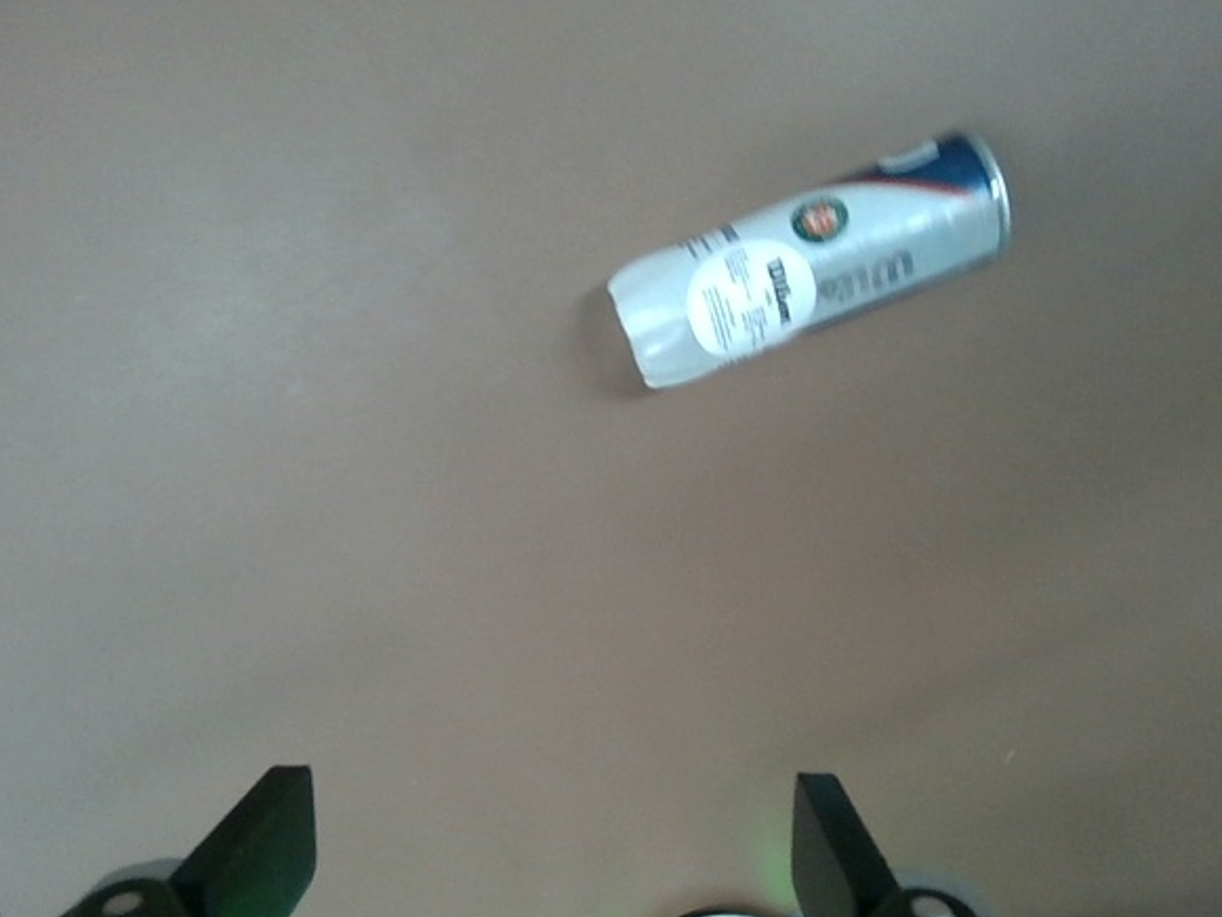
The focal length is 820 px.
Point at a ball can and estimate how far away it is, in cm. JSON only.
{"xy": [810, 259], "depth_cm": 43.1}
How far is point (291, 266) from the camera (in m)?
0.49
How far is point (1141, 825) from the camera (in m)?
0.67
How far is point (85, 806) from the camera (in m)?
0.63
